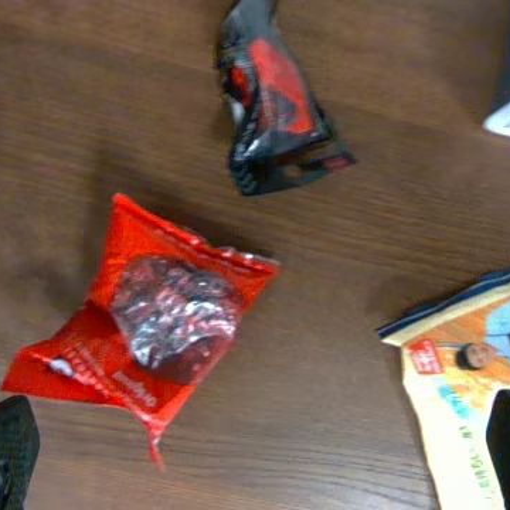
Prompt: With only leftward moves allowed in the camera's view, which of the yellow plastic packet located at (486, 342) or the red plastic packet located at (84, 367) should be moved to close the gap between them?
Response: The yellow plastic packet

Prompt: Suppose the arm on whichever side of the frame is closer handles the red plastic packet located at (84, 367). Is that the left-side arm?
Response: Yes

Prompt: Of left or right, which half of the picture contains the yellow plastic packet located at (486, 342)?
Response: Right

